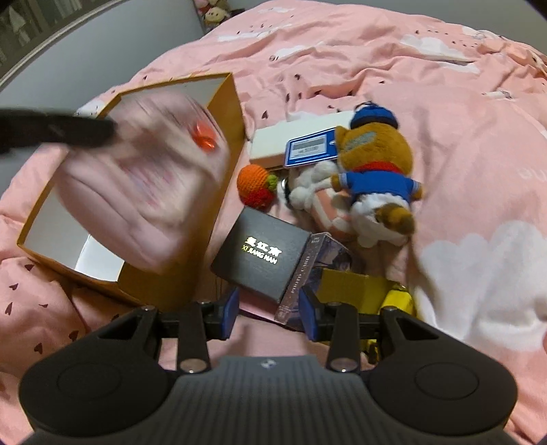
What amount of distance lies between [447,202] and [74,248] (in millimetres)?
457

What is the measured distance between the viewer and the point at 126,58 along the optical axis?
1194 millimetres

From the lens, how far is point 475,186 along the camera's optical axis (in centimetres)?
14.6

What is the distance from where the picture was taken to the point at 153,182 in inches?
5.28

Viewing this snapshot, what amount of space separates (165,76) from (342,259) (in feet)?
2.091

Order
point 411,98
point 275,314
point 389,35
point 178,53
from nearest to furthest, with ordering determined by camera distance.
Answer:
1. point 275,314
2. point 411,98
3. point 389,35
4. point 178,53

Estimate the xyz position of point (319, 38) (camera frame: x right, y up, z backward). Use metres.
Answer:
(0.119, 0.457, -0.473)

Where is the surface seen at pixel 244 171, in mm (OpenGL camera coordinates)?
(-30, 71, -300)

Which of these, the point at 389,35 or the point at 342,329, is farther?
the point at 389,35

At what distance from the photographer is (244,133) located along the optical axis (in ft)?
1.218

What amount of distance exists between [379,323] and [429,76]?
54.1cm

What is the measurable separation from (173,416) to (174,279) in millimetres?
209

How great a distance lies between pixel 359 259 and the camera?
0.219 metres

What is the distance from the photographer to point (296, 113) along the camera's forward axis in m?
0.336

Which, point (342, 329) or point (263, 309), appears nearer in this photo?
point (342, 329)

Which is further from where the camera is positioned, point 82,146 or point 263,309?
point 263,309

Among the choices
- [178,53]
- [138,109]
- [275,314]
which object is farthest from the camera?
[178,53]

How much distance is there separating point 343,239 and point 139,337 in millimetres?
196

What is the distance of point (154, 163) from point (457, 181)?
21.5 centimetres

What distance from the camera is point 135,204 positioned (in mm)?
126

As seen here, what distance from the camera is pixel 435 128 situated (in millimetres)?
196

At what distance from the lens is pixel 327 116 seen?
0.301 metres

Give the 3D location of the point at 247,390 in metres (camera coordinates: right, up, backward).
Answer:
(-0.005, -0.034, -0.048)
